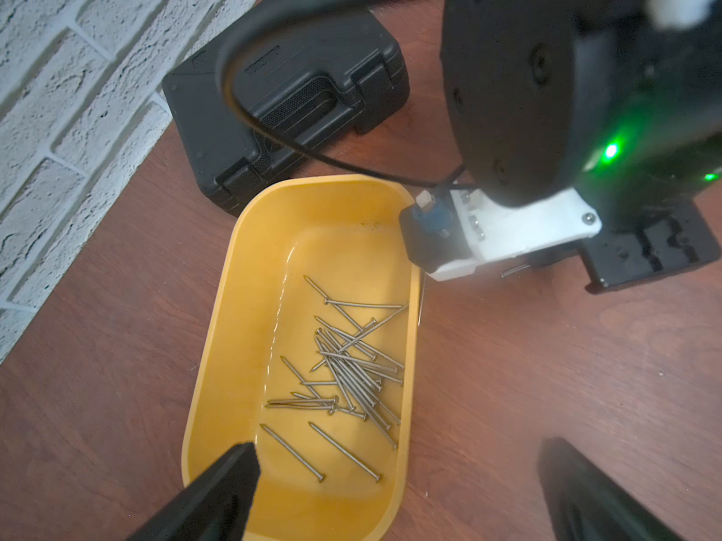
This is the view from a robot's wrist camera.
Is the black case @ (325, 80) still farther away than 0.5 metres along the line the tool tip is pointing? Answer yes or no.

no

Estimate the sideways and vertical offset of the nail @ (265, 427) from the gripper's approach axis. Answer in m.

left: 0.12 metres and down: 0.15 metres

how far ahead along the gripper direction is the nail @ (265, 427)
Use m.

0.13 metres

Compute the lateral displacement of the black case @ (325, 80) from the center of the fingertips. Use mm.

left: 73 millimetres

